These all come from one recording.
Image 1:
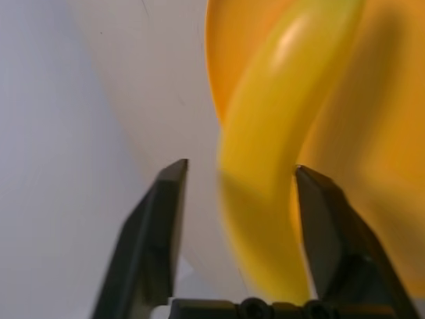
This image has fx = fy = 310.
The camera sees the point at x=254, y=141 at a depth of 11.9 cm.
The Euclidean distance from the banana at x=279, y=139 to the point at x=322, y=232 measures 3.8 cm.
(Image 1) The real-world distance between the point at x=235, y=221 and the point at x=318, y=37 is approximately 7.8 cm.
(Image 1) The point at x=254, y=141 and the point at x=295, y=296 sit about 7.1 cm from each other.
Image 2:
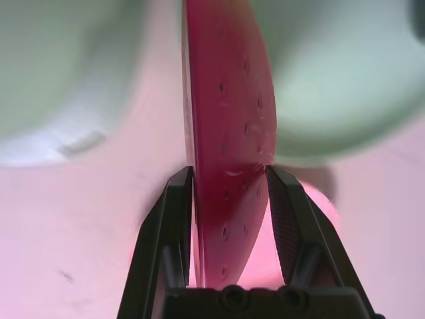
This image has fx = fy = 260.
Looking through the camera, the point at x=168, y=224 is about 8.5 cm away.
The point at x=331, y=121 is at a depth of 18.8 cm.
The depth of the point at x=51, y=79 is 14.8 cm.
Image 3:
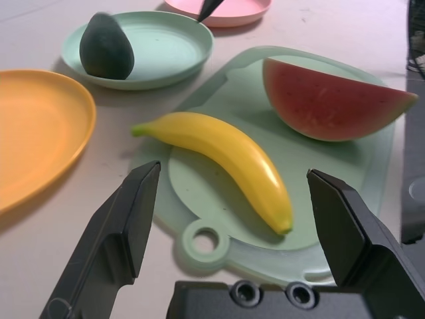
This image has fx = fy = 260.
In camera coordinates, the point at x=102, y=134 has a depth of 26.4 cm.
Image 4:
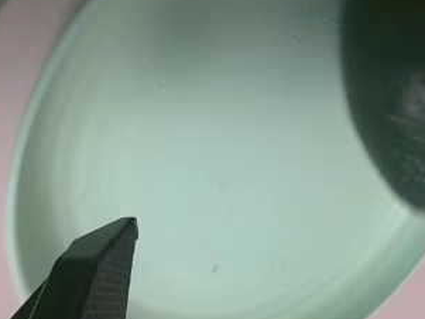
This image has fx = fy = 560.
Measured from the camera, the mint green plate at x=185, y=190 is 19.6 cm away.
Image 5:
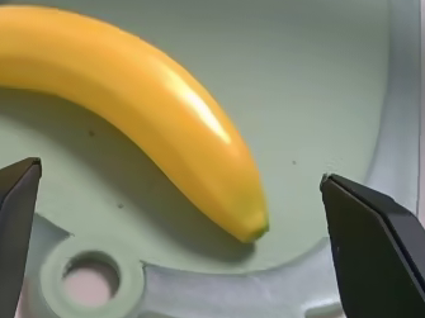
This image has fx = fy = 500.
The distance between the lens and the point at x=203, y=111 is 17.9 cm.
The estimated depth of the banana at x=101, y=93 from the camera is 18.4 cm.
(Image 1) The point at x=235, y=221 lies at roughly 13.3 cm from the camera.
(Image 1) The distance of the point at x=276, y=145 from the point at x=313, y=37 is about 4.0 cm.
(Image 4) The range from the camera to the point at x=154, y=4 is 16.5 cm.
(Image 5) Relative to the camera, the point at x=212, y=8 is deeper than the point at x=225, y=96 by 3.8 cm.
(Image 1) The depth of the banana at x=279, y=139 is 11.7 cm.
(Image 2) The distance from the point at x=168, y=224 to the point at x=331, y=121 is 15.4 cm.
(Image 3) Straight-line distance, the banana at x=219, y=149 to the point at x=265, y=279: 10.3 cm.
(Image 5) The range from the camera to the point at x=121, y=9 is 25.1 cm.
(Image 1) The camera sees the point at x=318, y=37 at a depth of 10.3 cm.
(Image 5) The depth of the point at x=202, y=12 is 26.0 cm.
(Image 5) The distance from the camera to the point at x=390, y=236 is 10.0 cm.
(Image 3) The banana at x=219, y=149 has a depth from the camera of 21.7 cm.
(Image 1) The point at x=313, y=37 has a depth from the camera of 10.3 cm.
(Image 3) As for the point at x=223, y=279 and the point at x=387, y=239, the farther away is the point at x=223, y=279.
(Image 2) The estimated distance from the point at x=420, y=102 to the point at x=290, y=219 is 16.3 cm.
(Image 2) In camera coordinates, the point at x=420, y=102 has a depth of 18.2 cm.
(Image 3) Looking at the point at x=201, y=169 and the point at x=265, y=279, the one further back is the point at x=201, y=169.
